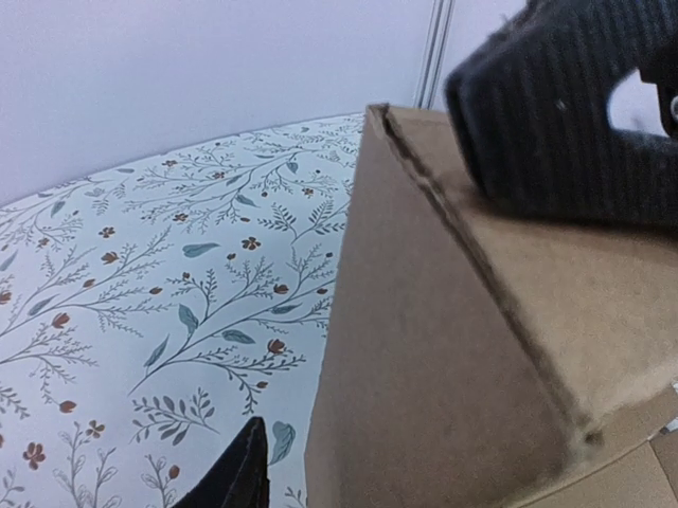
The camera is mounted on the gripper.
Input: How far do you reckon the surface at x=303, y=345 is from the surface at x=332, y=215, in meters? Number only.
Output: 0.158
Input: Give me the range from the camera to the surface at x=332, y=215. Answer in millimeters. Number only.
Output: 356
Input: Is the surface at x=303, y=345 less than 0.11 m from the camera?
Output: no
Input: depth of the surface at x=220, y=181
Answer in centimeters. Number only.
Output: 38.3
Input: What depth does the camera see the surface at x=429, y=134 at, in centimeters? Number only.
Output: 5.4
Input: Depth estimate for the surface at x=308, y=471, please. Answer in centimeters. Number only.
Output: 15.5
